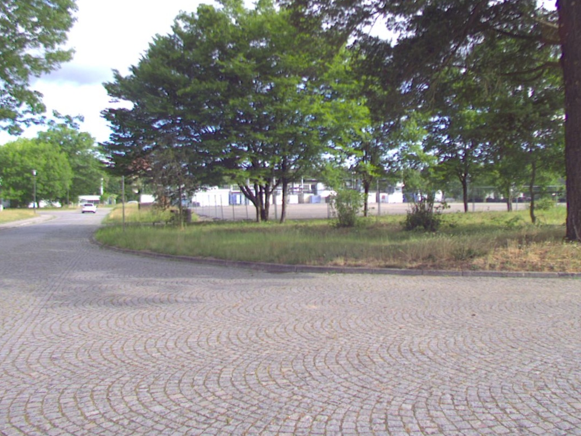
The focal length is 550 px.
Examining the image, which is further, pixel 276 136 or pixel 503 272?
pixel 276 136

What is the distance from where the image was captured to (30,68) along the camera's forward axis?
91.8 feet

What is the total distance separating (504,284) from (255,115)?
15340mm

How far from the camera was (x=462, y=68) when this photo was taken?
1571cm

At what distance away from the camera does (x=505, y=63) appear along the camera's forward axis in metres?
16.1

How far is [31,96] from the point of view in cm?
2807

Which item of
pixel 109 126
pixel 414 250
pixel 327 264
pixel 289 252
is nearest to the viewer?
pixel 327 264

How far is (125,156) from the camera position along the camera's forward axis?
82.4 feet

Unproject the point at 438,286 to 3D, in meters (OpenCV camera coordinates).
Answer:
(2.76, 1.23, 10.27)

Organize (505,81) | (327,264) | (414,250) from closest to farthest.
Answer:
(327,264)
(414,250)
(505,81)

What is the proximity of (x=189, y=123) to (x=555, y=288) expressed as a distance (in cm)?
1889

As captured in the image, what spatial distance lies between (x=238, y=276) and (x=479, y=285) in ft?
16.6

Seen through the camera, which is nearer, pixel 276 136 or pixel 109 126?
pixel 276 136

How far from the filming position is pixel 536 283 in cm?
1042

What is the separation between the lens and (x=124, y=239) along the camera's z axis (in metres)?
19.9

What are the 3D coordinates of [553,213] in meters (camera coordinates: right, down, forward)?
(17.20, -0.34, 35.96)

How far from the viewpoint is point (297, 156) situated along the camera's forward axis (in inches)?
1106

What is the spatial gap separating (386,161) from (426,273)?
21.7 meters

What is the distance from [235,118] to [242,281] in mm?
14206

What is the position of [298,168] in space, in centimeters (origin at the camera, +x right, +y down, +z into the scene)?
(38, -222, 2483)

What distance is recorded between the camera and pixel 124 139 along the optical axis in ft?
98.0

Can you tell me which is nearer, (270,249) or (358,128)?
(270,249)

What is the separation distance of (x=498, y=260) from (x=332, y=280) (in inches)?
144
